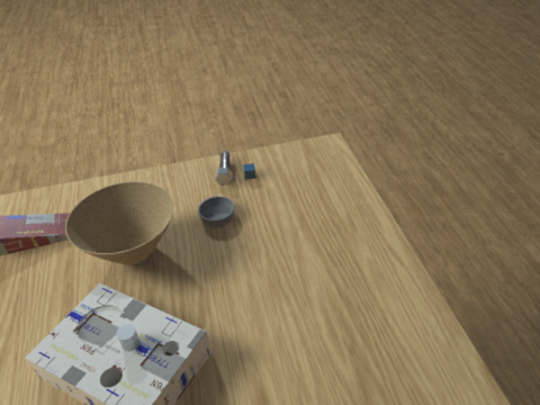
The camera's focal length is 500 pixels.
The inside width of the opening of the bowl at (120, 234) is 131 millimetres.
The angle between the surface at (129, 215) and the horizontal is 56°.
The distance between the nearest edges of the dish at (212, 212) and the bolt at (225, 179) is 43 millimetres.
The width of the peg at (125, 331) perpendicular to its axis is 19 millimetres.
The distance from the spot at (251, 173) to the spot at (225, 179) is 42 millimetres.
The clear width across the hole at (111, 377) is 22 millimetres.
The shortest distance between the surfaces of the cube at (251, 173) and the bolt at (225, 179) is 18 millimetres.
